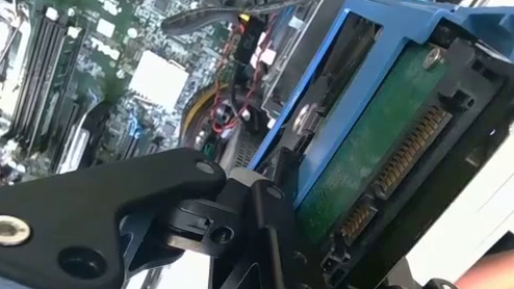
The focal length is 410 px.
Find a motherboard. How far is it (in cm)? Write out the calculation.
Position in the image: (100, 75)
Opposite edges: (5, 65), (217, 65)
Apparent span = 217 - 5 = 212 px
Physical span ~ 20.1 cm
Distance from the camera = focal length * physical span / apparent span = 410 * 20.1 / 212 = 38.9 cm
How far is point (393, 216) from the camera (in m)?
0.10
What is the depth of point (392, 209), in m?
0.10
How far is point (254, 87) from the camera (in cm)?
35.3
